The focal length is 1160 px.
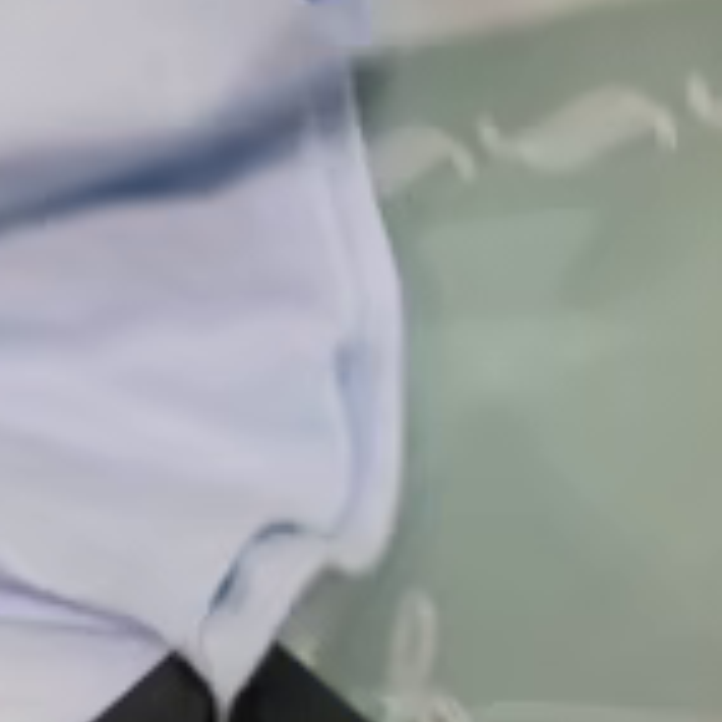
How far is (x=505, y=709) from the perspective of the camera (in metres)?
0.272

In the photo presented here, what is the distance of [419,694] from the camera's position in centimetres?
27.8

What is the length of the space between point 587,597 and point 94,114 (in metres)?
0.149

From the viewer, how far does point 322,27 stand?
0.759 ft

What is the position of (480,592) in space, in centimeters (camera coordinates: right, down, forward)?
(2.7, 5.2, 26.4)

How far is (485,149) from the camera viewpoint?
230 millimetres

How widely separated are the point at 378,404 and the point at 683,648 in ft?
0.268

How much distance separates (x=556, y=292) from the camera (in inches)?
9.28

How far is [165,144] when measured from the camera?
249 millimetres

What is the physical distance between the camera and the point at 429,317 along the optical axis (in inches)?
9.68

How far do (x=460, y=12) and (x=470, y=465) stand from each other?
0.303 feet

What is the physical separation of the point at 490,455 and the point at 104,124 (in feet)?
0.358

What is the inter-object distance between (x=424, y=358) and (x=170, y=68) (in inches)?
3.16

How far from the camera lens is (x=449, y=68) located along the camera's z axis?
227 mm

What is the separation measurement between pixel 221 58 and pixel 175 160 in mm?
24

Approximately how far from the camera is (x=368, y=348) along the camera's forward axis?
9.92 inches

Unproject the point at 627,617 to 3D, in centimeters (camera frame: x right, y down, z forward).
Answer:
(5.7, 5.5, 25.5)

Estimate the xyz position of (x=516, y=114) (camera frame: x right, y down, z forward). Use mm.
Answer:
(28, -46, 226)
